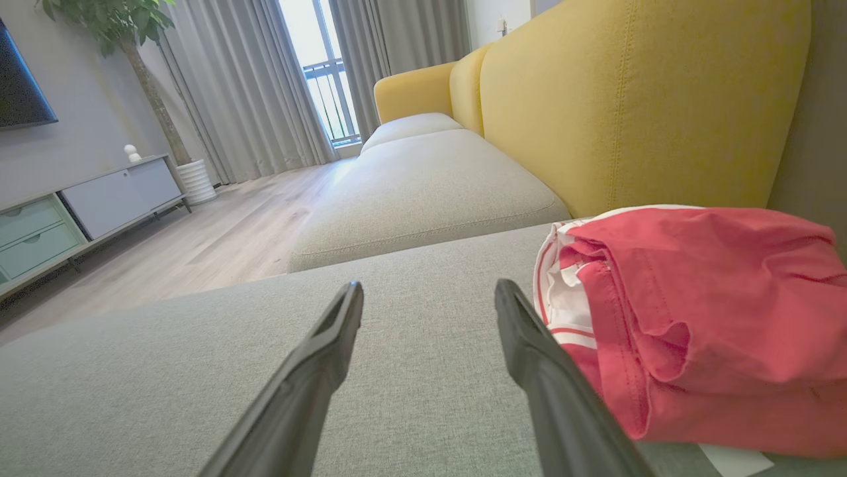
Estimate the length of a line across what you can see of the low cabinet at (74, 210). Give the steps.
True span ≈ 34.9 cm
Endpoints: (63, 188), (93, 245)
Apparent span = √((93 - 63)² + (245 - 188)²) = 64 px
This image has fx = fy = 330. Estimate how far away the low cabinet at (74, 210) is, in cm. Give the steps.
Distance from the camera = focal length · true span / apparent span = 330 · 34.9 / 64 = 180.0 cm
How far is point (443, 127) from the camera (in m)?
1.609
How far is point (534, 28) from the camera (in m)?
0.772
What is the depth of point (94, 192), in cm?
190.4
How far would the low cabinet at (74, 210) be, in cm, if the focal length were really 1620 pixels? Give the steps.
Distance from the camera = focal length · true span / apparent span = 1620 · 34.9 / 64 = 883.4 cm
